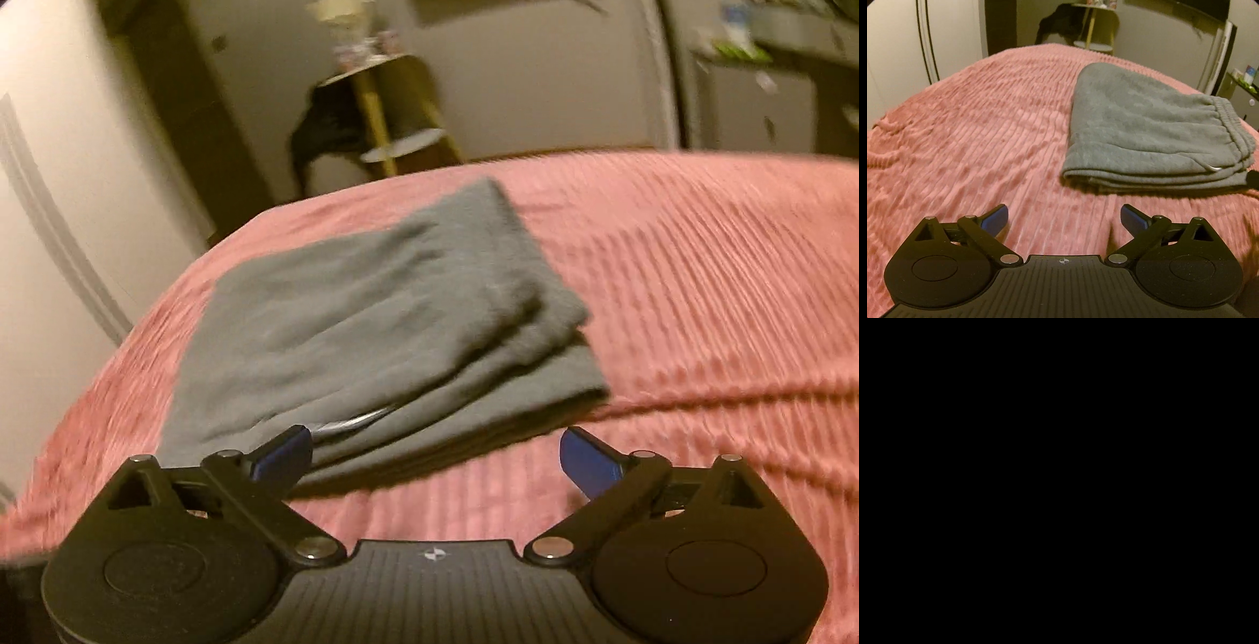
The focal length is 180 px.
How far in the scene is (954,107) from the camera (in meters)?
0.31

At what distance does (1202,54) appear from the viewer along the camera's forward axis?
1149mm

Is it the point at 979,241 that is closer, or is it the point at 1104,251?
the point at 979,241

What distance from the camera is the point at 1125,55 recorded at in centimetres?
160.8

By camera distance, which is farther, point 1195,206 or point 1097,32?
point 1097,32

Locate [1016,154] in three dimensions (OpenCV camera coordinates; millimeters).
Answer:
(-63, -15, 240)

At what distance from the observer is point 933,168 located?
21.1cm

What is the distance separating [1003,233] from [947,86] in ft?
1.39

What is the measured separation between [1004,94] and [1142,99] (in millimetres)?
263

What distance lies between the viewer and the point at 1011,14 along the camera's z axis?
1.72m

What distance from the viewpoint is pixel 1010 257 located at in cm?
6.3

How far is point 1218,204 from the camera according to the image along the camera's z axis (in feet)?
0.65

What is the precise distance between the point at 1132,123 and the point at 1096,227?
0.14m

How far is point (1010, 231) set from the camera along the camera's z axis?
0.17 meters

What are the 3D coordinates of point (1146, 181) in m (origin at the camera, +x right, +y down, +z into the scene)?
(0.094, 0.019, 0.195)

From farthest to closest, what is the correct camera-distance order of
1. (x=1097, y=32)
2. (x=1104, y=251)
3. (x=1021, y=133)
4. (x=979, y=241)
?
(x=1097, y=32) > (x=1021, y=133) > (x=1104, y=251) > (x=979, y=241)

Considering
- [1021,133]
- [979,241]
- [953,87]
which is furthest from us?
[953,87]

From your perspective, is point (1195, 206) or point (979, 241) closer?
point (979, 241)

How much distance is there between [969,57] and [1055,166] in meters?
1.34

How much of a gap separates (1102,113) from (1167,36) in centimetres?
182.5

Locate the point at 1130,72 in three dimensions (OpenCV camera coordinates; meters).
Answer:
(0.146, -0.202, 0.344)

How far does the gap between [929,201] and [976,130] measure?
0.448 ft

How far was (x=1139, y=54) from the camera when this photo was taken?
152.8 cm
